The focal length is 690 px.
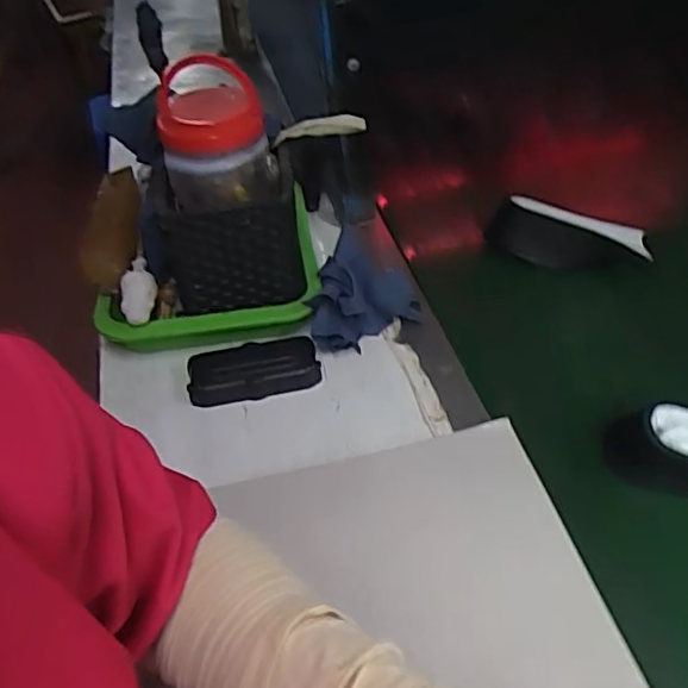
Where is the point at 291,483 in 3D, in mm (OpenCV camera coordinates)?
(-39, 103, 508)

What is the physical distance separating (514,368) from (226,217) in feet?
1.259

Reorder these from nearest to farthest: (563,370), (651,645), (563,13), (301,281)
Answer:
(651,645) → (301,281) → (563,370) → (563,13)

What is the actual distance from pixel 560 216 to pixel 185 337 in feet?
1.330

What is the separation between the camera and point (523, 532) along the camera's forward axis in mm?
463

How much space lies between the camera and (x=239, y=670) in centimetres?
30.1

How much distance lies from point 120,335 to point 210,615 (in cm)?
31.6

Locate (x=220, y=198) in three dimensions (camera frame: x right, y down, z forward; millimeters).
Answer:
(-100, -118, 556)

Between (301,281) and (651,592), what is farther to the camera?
(301,281)

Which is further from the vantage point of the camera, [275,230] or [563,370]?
[563,370]

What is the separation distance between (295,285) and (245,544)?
303 millimetres

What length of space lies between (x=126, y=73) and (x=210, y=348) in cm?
65.8

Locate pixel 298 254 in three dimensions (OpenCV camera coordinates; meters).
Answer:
(-0.041, -0.079, 0.609)

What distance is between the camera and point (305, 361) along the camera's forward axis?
581mm

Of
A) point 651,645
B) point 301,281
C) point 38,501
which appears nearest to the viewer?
point 38,501

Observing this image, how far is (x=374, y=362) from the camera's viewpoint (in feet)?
1.978

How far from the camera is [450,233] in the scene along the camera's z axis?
4.180 feet

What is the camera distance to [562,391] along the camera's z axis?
0.760m

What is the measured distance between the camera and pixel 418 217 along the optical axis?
121.9 cm

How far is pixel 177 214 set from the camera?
1.827 ft

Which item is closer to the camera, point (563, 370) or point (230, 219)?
point (230, 219)

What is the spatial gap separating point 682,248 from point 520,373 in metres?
0.212

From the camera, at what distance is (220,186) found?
21.60 inches
